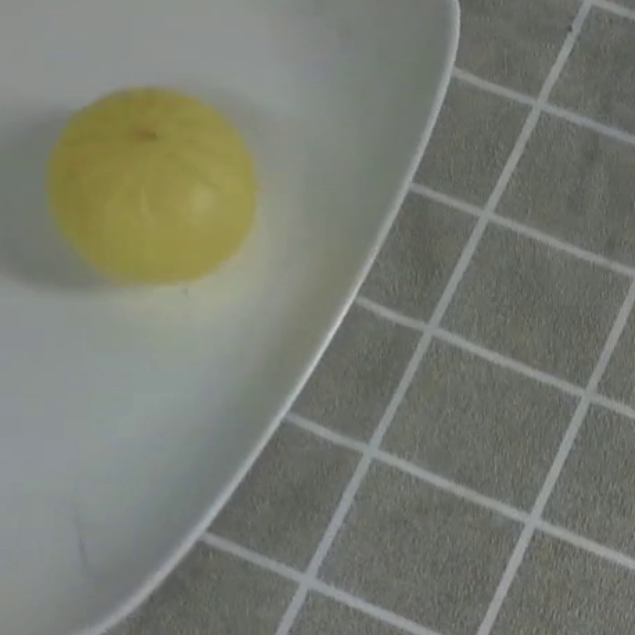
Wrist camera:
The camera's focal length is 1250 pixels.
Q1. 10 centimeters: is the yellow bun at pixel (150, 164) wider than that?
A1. Nope.

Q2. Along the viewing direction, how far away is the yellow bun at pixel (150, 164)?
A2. About 324 millimeters.

